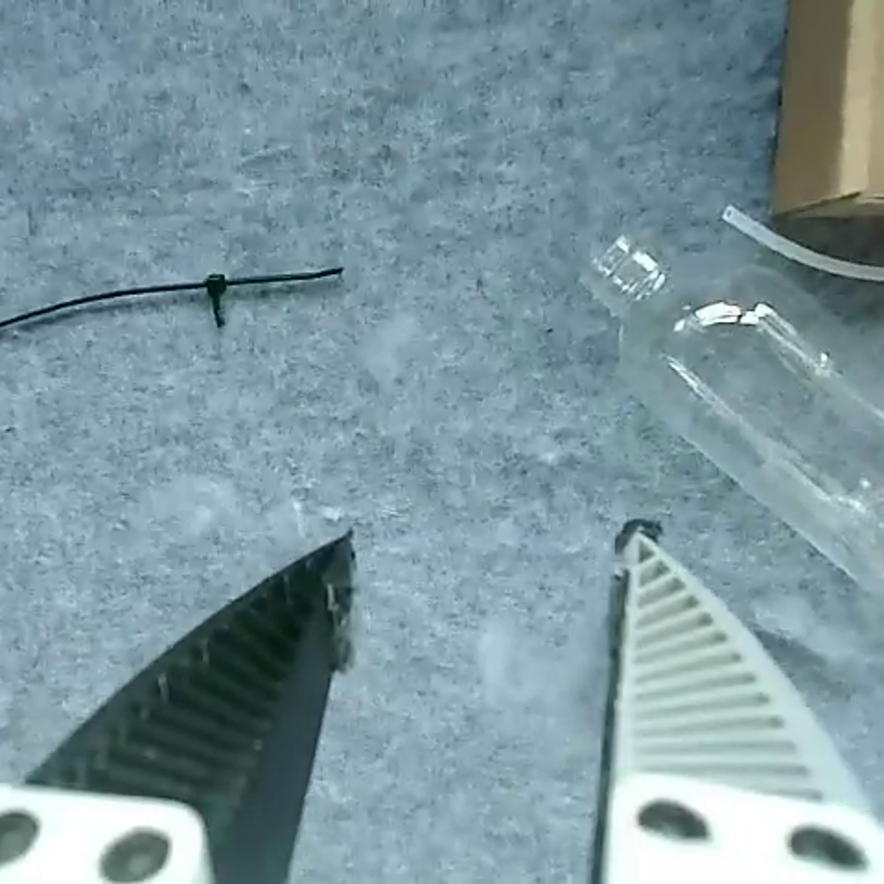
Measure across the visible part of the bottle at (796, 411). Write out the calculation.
True size ~ 3.8 cm
Opposite edges: (738, 481), (840, 360)
Size in the image = sqrt((840 - 738)**2 + (481 - 360)**2) = 158 px
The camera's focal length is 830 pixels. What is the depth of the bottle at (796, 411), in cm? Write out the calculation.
Distance from the camera = focal length * true size / size in the image = 830 * 3.8 / 158 = 20.0 cm
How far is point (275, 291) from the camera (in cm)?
22.3
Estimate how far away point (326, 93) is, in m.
0.211
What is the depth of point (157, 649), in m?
0.250
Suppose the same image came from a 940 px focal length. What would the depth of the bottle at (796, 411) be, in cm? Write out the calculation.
Distance from the camera = focal length * true size / size in the image = 940 * 3.8 / 158 = 22.6 cm
